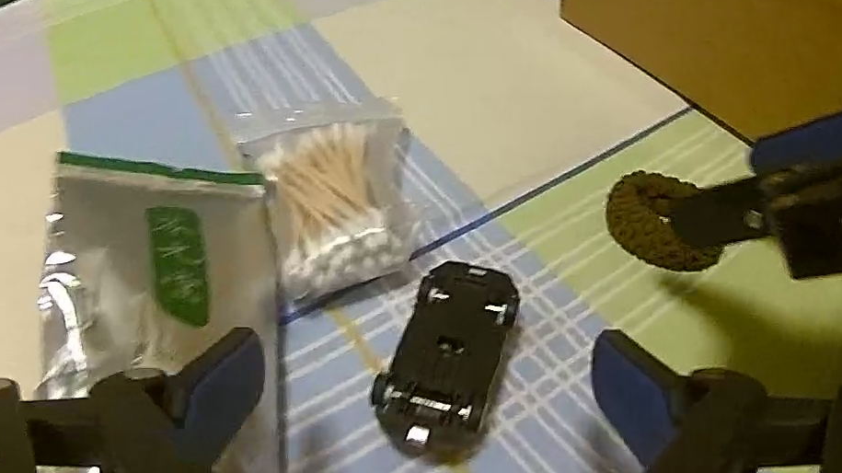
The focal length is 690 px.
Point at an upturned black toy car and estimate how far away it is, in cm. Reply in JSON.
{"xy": [447, 358], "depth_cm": 20.0}
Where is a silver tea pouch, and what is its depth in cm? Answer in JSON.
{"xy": [153, 271], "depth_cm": 18.9}
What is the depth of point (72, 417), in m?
0.085
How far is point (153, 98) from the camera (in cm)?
32.3
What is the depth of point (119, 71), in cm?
34.1
